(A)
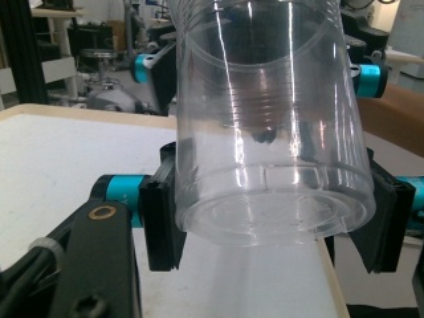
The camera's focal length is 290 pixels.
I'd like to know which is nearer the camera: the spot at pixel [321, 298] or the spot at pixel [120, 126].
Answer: the spot at pixel [321, 298]
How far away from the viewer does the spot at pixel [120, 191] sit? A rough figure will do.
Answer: around 4 inches
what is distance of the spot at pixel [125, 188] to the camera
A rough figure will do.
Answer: around 4 inches
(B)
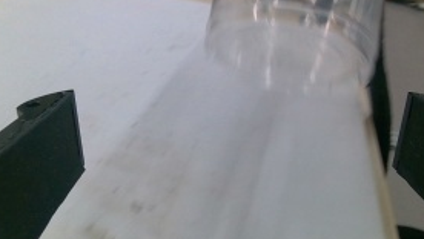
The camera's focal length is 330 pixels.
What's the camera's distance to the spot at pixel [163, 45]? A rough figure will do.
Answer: around 16 inches
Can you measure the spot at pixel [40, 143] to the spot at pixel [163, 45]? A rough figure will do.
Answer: around 14 inches
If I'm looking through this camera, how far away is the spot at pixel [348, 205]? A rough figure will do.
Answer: around 10 inches
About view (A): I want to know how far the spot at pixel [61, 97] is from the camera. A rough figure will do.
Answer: around 104 inches
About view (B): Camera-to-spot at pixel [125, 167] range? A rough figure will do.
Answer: around 10 inches
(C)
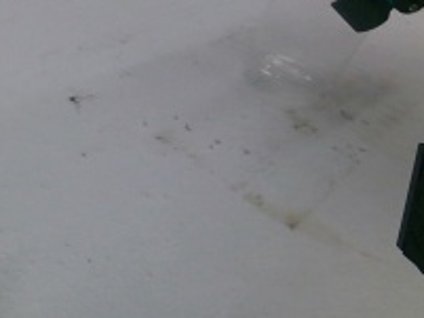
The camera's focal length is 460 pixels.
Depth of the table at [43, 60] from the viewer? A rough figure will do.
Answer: around 10 inches
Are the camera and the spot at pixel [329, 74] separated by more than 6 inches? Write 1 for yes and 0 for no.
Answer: 1
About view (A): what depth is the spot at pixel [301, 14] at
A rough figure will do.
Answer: around 3 inches
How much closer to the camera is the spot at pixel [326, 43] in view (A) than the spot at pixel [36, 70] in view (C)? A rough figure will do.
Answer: 6 inches
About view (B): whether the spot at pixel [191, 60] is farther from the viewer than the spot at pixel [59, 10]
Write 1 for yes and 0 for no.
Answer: 0
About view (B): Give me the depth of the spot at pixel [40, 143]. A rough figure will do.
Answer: around 3 inches
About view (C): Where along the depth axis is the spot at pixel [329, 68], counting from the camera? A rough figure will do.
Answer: around 11 inches
